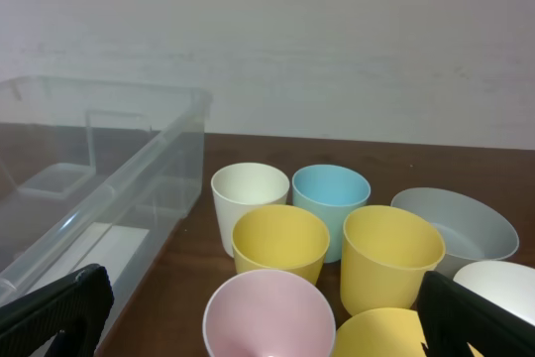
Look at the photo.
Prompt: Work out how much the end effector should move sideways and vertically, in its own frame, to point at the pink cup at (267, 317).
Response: The gripper should go 5mm to the right and 116mm down.

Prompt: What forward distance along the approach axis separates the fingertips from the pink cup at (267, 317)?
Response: I'd say 96mm.

